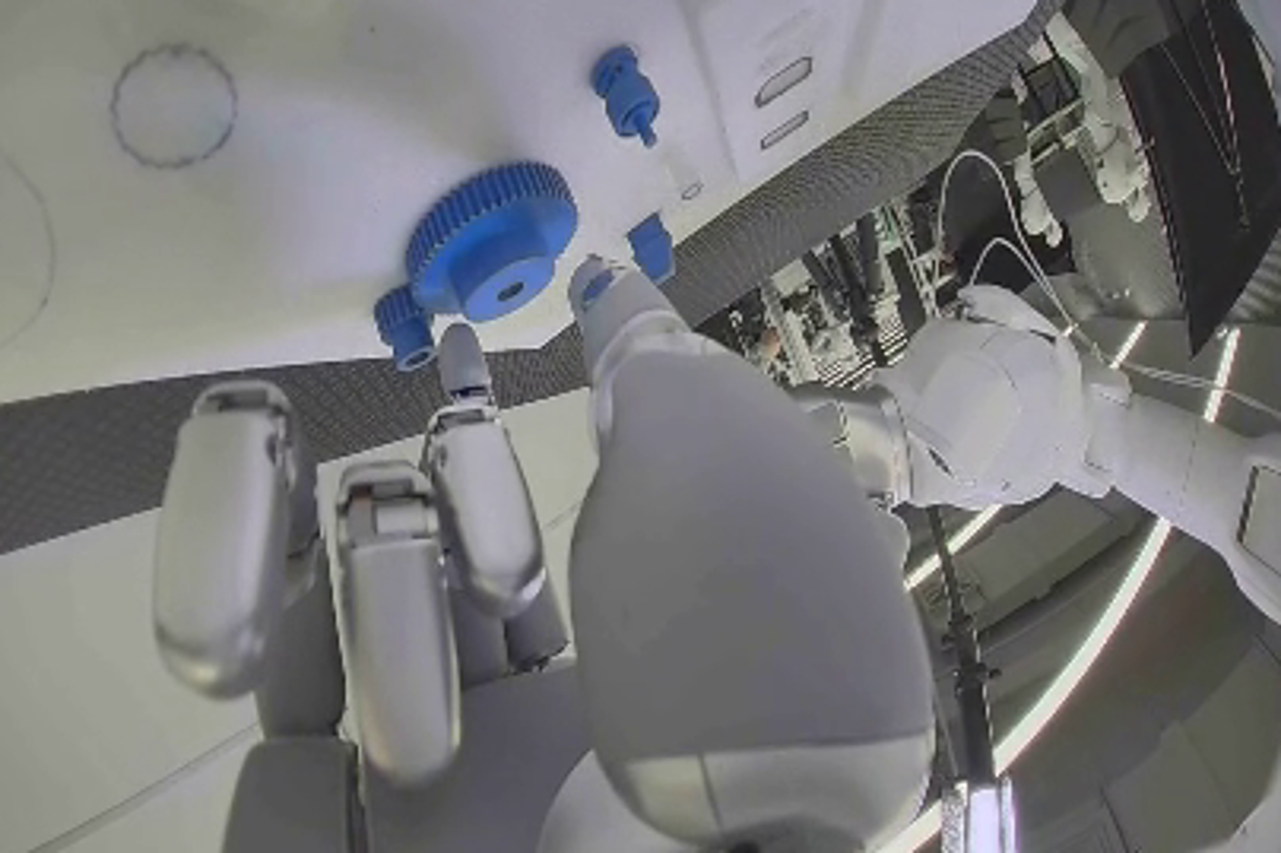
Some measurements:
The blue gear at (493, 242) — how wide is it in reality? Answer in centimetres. 5.6
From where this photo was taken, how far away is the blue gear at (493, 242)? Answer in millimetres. 127
